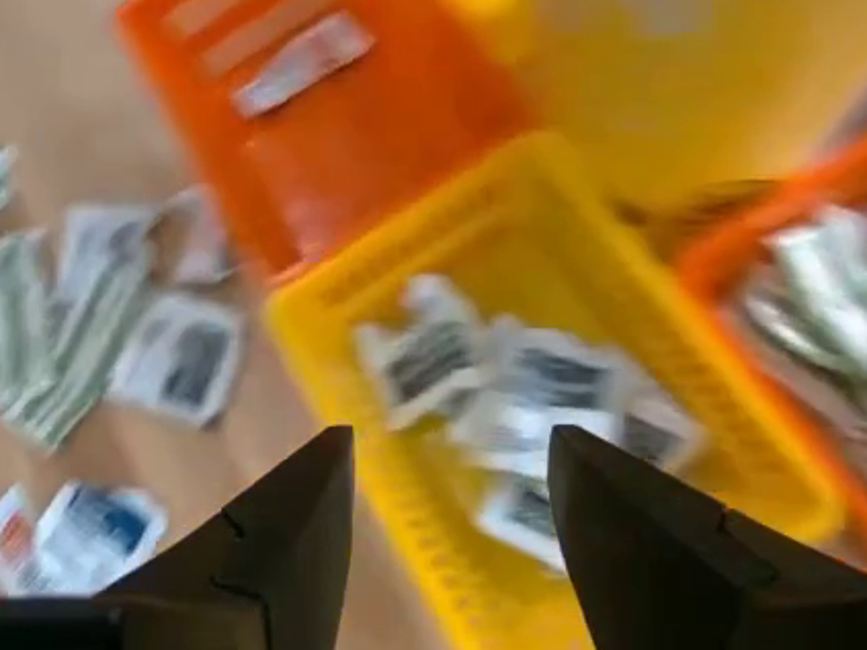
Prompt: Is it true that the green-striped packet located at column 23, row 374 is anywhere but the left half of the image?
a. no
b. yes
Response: a. no

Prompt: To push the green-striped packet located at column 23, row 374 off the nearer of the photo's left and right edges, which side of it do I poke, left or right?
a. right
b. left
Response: a. right

